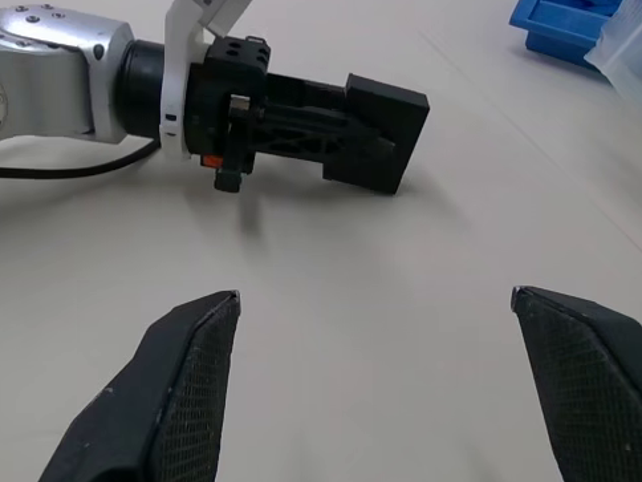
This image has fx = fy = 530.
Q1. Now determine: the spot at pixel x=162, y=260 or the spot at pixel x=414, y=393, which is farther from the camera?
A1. The spot at pixel x=162, y=260

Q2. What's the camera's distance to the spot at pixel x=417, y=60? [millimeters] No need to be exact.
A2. Approx. 450 millimeters

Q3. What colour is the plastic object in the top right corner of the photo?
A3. It is blue.

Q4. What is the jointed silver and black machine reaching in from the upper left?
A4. A robot arm with a gripper

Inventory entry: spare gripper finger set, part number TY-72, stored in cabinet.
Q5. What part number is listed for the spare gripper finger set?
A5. TY-72

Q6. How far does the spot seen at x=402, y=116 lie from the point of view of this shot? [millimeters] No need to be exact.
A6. Approx. 273 millimeters

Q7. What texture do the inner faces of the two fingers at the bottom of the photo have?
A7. A fine grid-like texture

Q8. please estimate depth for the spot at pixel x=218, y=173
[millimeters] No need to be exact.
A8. Approx. 263 millimeters

